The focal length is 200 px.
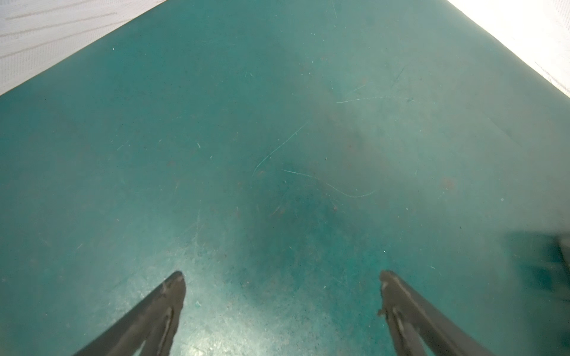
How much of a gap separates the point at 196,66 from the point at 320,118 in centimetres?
15.8

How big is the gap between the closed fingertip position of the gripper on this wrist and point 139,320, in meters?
0.055

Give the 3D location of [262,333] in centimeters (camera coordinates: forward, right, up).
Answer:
(17.2, -1.7, -13.0)

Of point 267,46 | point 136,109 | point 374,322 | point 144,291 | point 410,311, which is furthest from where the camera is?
point 267,46

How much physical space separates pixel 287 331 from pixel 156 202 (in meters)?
0.162

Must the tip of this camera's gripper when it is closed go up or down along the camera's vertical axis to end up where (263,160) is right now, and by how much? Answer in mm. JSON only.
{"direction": "up", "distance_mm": 64}

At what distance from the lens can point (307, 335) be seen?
0.177m

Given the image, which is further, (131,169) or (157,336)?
(131,169)

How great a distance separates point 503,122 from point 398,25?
0.203m

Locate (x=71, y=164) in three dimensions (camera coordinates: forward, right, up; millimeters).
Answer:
(185, -196, 7)

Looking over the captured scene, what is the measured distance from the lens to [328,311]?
0.184m

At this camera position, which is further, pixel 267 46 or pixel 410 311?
pixel 267 46

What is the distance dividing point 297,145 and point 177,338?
19.8 cm

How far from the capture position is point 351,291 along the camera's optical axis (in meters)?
0.193

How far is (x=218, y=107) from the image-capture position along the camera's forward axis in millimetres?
225

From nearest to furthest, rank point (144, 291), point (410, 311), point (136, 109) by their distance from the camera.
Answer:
point (410, 311), point (144, 291), point (136, 109)

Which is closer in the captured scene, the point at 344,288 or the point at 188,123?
the point at 344,288

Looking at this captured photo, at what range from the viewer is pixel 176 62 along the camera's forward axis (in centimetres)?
23.2

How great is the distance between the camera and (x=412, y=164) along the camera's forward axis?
9.60 inches

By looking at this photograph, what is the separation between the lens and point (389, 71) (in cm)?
28.1

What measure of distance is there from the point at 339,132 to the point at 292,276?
15.8cm

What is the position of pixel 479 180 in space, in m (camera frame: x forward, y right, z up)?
(0.252, 0.250, -0.009)

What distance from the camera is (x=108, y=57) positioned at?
220 millimetres

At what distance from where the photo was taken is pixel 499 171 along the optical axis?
262 millimetres

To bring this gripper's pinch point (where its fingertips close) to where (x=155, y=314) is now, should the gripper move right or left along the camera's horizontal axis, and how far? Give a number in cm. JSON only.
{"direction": "left", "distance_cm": 4.6}

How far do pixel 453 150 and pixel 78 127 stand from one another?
42.8 centimetres

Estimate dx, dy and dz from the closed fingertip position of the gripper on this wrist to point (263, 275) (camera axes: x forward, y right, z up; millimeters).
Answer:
(91, -17, -37)
